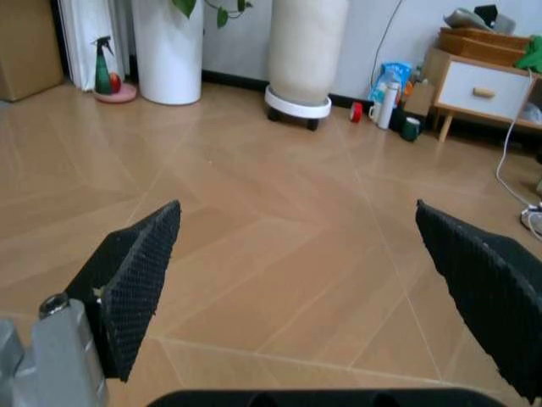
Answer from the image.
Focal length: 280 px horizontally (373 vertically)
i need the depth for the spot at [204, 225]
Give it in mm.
846

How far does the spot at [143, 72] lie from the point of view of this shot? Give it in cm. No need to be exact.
149

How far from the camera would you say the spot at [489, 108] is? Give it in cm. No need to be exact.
161

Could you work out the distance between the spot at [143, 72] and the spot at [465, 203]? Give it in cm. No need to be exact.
166

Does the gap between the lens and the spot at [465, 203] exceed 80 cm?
yep

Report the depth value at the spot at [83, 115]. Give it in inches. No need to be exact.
50

